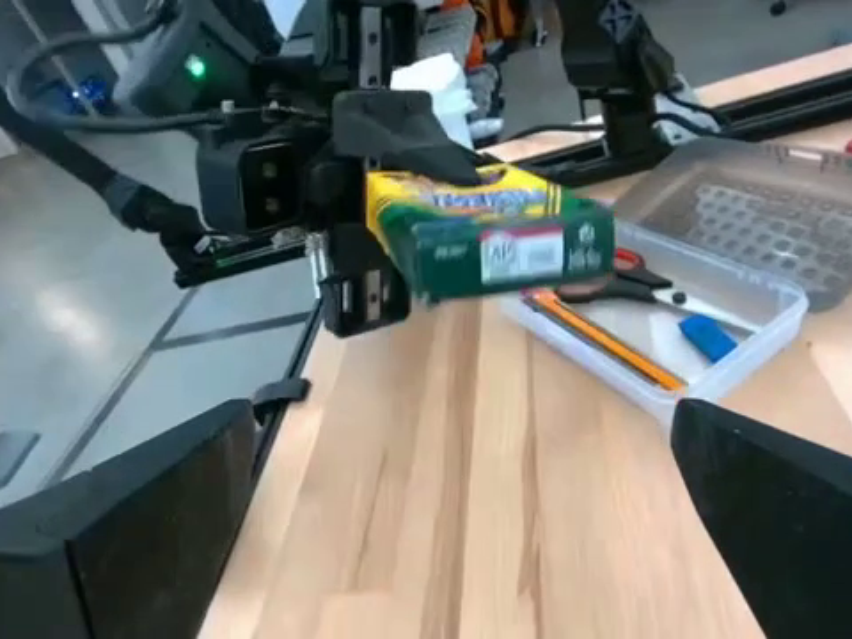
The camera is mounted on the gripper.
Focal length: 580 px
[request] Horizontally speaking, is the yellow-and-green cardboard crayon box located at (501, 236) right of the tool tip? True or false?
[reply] True
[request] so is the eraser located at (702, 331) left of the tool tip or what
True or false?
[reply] False
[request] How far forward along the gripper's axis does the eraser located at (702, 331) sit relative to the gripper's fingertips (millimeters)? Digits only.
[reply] 287
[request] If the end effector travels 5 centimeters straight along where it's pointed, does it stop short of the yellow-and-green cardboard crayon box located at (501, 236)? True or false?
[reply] True
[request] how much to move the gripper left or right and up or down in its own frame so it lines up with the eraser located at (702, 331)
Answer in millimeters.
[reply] 201 right, 94 down
